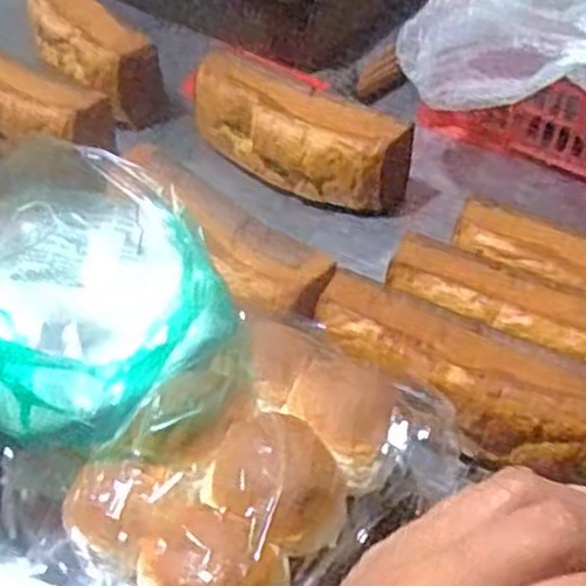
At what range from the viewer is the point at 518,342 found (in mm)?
584

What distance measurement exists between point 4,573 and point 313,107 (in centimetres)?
47.0

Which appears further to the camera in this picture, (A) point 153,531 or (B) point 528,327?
(B) point 528,327

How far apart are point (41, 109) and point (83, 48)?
4.96 inches

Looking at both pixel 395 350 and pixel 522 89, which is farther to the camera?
pixel 522 89

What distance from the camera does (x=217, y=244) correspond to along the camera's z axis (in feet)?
2.153

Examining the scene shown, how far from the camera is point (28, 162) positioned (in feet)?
1.518

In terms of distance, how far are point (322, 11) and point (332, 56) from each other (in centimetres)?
5.2

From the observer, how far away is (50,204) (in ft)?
1.525

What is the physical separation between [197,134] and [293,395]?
467 mm

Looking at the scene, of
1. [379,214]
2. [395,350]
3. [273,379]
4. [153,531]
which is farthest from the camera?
[379,214]

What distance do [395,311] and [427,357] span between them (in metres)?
0.046

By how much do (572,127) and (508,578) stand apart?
26.82 inches

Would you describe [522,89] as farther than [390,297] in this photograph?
Yes

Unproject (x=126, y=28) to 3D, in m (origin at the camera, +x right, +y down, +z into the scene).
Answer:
(-0.168, -0.264, 0.867)

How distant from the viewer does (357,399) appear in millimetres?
469

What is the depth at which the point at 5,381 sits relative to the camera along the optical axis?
44.3cm

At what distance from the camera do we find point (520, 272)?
0.632 m

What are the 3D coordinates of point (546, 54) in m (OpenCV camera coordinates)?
(0.182, -0.171, 0.638)

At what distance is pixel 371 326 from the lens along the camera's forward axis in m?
0.585

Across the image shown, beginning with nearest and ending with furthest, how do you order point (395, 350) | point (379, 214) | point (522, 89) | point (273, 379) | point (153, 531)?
point (153, 531) < point (273, 379) < point (395, 350) < point (522, 89) < point (379, 214)

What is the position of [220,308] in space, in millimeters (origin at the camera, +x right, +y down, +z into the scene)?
(-44, 10, 505)

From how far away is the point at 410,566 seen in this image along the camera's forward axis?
0.729 feet
